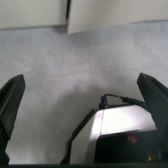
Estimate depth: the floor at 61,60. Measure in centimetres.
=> The depth is 82.1 centimetres.
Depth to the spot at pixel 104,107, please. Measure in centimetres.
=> 56.6 centimetres from the camera.
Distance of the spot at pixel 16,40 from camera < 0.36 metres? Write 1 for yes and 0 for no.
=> 0
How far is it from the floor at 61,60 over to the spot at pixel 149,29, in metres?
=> About 0.562 metres apart.
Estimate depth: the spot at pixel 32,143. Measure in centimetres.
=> The spot at pixel 32,143 sits about 71.6 centimetres away.
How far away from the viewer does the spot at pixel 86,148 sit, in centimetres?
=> 52.6 centimetres.
